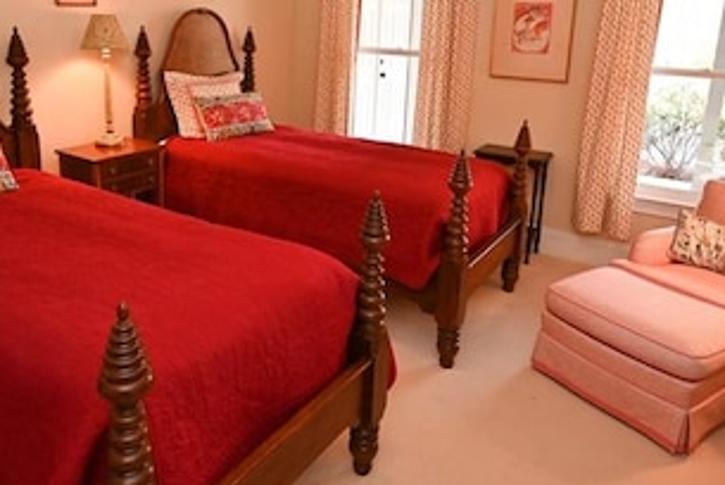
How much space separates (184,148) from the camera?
11.2ft

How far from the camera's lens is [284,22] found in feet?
15.0

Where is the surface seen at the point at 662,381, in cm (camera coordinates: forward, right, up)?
(238, 108, -47)

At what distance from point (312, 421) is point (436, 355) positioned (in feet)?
4.05

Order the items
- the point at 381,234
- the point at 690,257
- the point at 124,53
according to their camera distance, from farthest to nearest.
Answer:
the point at 124,53, the point at 690,257, the point at 381,234

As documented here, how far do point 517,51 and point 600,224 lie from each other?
1.23m

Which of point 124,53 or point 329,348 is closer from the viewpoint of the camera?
point 329,348

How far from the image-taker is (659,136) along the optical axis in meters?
3.83

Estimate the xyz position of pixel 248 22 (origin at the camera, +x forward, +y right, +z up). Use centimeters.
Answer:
(423, -86, 166)

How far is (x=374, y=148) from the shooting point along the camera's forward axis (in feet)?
11.5

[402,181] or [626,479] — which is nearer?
[626,479]

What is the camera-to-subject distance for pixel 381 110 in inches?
183

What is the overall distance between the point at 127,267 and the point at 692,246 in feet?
8.06

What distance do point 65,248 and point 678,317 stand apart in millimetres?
2258

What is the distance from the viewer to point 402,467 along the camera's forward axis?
226cm

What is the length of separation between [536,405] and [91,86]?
9.35ft

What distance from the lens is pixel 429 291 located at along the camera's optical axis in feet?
9.31

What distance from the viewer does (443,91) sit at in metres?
4.16

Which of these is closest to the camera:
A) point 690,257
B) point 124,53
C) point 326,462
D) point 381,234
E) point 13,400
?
point 13,400

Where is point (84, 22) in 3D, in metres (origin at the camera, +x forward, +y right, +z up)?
(3.15, -1.59, 1.26)

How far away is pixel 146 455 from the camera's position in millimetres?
1228

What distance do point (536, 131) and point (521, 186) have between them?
900 millimetres

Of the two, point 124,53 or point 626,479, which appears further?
point 124,53
